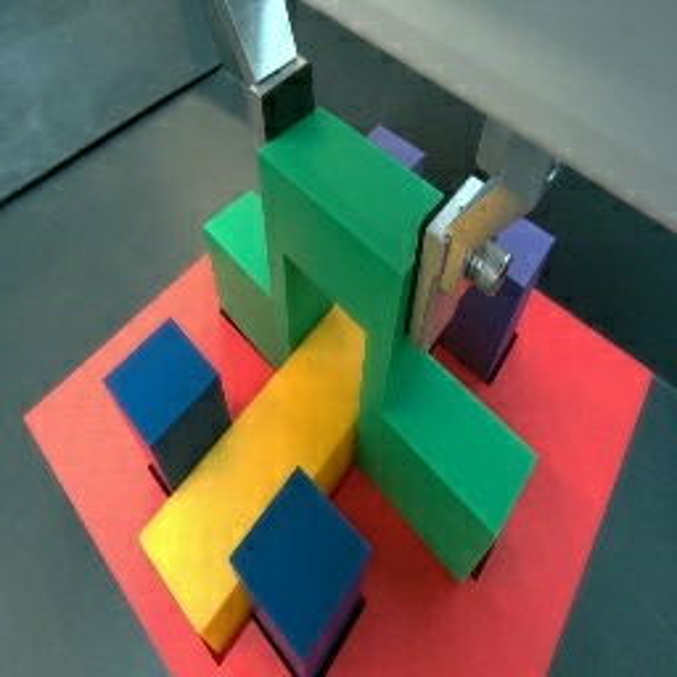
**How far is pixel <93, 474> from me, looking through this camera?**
About 18.8 cm

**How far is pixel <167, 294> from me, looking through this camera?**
About 23.8 cm

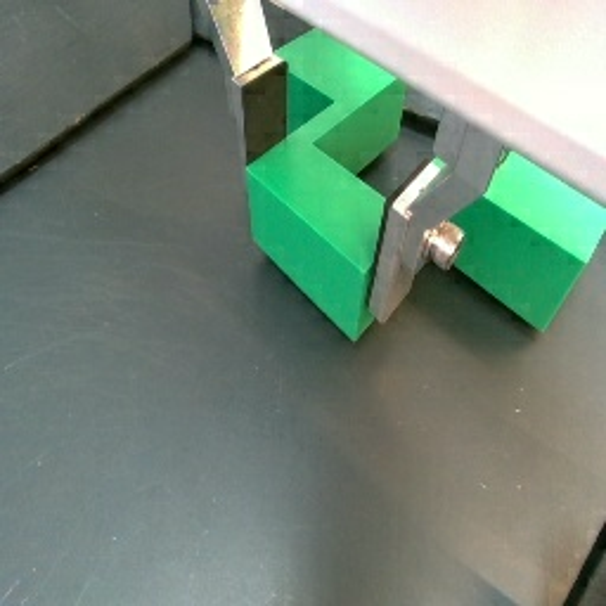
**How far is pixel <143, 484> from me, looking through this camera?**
About 12.3 cm

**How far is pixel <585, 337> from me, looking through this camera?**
About 15.1 cm

